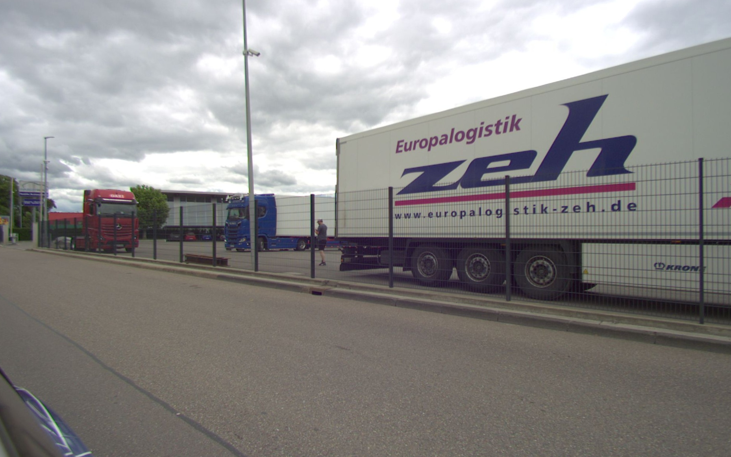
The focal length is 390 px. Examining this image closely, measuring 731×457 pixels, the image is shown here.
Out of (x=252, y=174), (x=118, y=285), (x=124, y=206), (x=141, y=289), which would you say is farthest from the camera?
(x=124, y=206)

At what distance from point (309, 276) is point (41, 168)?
34.6 m

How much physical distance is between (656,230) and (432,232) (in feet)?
13.8

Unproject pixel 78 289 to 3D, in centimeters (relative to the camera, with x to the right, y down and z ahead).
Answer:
(-755, 157, 1031)

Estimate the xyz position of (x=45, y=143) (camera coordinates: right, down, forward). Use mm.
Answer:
(-27090, -7055, 33054)

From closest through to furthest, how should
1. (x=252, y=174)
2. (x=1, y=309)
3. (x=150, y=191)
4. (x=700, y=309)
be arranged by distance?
(x=700, y=309) < (x=1, y=309) < (x=252, y=174) < (x=150, y=191)

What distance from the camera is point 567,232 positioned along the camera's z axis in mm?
7100

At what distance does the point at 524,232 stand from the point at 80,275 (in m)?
15.0

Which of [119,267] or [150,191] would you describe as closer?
[119,267]

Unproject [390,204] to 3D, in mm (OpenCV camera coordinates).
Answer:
(531, -478, 8189)

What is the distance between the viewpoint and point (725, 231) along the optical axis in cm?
562

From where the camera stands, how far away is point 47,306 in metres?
8.03

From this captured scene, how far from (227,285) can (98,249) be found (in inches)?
691

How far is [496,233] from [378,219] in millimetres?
3268

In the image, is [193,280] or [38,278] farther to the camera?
[38,278]

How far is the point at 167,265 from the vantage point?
50.2 feet

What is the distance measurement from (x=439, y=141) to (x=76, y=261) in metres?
21.3

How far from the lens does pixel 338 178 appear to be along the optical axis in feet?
37.4

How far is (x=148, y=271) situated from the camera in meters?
14.8

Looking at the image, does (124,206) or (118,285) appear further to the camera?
(124,206)

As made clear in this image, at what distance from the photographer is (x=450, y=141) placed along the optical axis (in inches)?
347

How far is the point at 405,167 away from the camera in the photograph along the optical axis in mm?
9710

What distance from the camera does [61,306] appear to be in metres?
7.86
